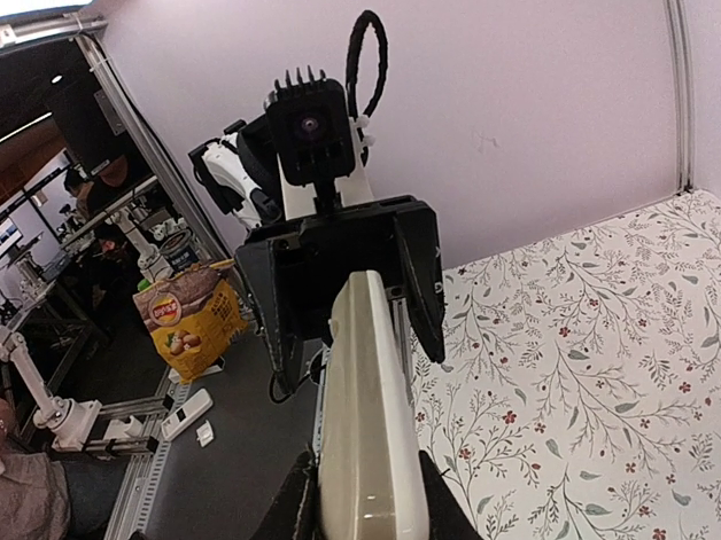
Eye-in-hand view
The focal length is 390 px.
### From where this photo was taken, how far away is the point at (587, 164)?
671 mm

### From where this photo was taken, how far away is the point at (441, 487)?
73 mm

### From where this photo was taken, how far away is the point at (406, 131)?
653 mm

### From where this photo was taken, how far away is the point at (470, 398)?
524 mm

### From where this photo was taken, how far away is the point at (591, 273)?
595 mm

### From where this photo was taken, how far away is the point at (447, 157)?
681 mm

